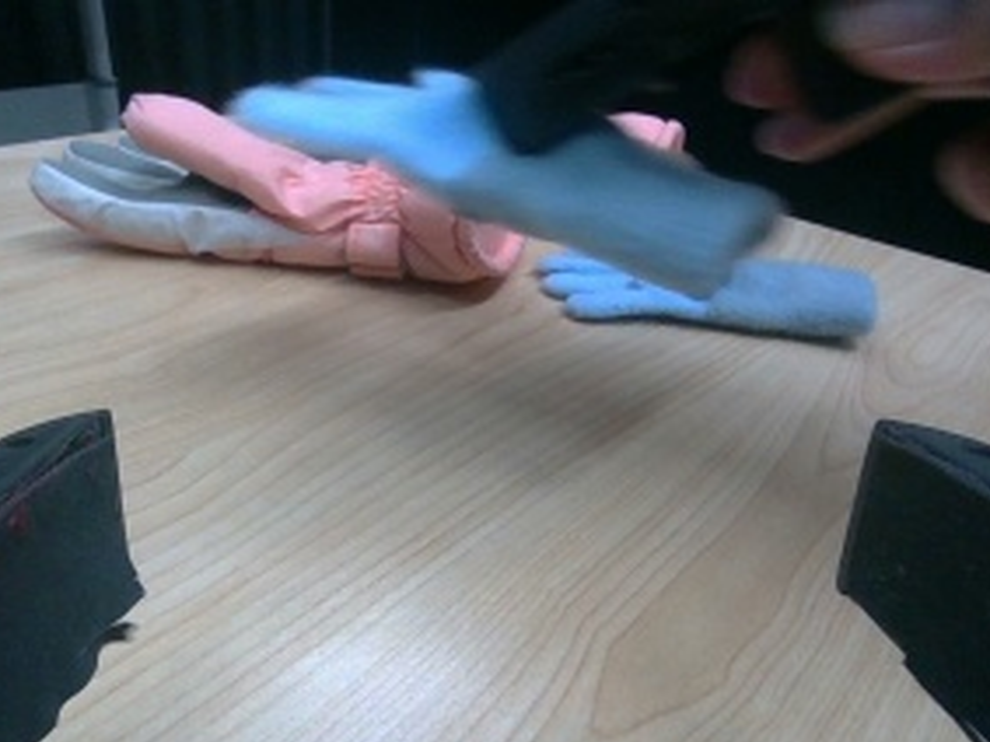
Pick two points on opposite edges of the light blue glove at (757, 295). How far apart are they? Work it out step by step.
Actual size ≈ 13.2 cm
Edge pixels: (542, 279), (877, 305)
Size in the image = sqrt((877 - 542)^2 + (305 - 279)^2) = 336 px
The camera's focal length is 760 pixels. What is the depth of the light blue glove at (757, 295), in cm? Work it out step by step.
Distance from the camera = focal length * actual size / size in the image = 760 * 13.2 / 336 = 29.9 cm
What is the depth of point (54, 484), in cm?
7.4
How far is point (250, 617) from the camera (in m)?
0.168
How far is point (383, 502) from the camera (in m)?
0.204
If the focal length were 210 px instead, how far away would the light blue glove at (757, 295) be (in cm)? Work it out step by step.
Distance from the camera = focal length * actual size / size in the image = 210 * 13.2 / 336 = 8.2 cm
